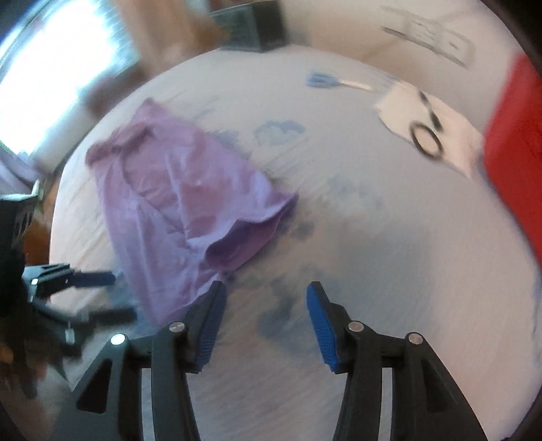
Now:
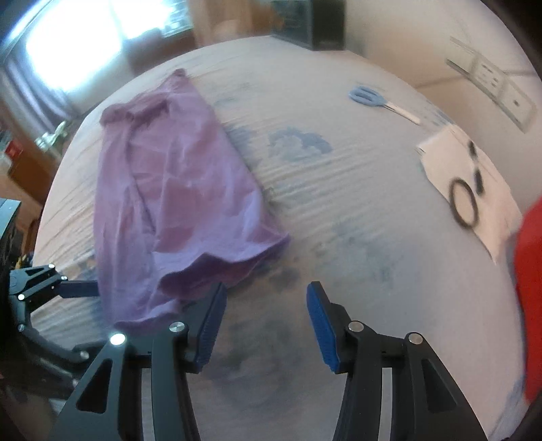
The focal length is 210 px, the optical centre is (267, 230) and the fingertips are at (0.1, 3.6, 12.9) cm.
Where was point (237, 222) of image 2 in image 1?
[251, 197]
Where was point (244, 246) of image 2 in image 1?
[263, 212]
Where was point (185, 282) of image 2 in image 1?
[224, 254]
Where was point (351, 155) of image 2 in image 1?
[324, 129]
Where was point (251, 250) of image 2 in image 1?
[271, 211]
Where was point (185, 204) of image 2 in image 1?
[201, 198]
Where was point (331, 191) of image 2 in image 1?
[316, 159]
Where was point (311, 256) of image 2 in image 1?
[318, 208]
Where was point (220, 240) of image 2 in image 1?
[242, 214]
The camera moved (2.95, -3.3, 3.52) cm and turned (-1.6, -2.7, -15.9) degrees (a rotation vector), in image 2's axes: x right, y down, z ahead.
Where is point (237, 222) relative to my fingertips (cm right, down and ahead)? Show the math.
Match in image 1: (251, 197)
Lens distortion: small
Without the rotation = (251, 197) rotated by (1.6, 2.7, 15.9) degrees = (271, 189)
Parallax in x = 271 - 237 = 34 px
Pixels from centre = 271 - 267 = 4 px
Depth = (focal length · move right - pixels from centre · move ahead) / parallax = (210 · 2.95 - 4 · 3.52) / 34 = (619.5 - 14.08) / 34 = 605.42 / 34 = 17.8 cm
Right of the camera = (x - centre x) · depth / focal length = (237 - 267) · 17.8 / 210 = -2.5 cm
Down from the camera = (y - centre y) · depth / focal length = (222 - 230) · 17.8 / 210 = -0.7 cm
From the fingertips = (right, down, depth) - fingertips = (-2.5, -0.7, 17.8) - (0.1, 3.6, 12.9) = (-2.6, -4.3, 4.9) cm
Between the fingers? no
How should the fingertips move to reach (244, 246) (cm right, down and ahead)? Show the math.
Match in image 1: (263, 212)
Lens distortion: small
Without the rotation = (263, 212) rotated by (1.6, 2.7, 15.9) degrees = (279, 207)
Parallax in y = 207 - 246 = -39 px
Pixels from centre = 207 - 230 = -23 px
Depth = (focal length · move down - pixels from centre · move ahead) / parallax = (210 · (-3.3) - (-23) · 3.52) / (-39) = (-693 - (-80.96)) / (-39) = -612.04 / (-39) = 15.7 cm
Right of the camera = (x - centre x) · depth / focal length = (244 - 267) · 15.7 / 210 = -1.7 cm
Down from the camera = (y - centre y) · depth / focal length = (246 - 230) · 15.7 / 210 = 1.2 cm
From the fingertips = (right, down, depth) - fingertips = (-1.7, 1.2, 15.7) - (0.1, 3.6, 12.9) = (-1.8, -2.4, 2.8) cm
Between the fingers? no
